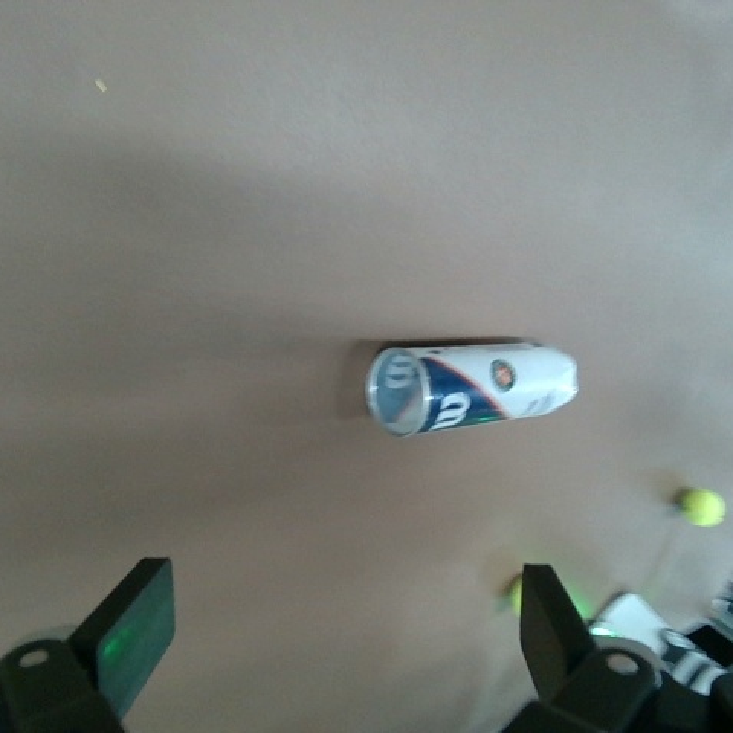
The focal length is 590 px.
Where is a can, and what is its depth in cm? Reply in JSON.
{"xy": [422, 388], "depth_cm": 47.5}
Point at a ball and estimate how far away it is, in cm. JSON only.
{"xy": [701, 504], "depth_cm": 107.0}
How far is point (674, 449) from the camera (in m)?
0.996
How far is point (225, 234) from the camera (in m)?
0.395
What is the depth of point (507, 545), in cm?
78.7
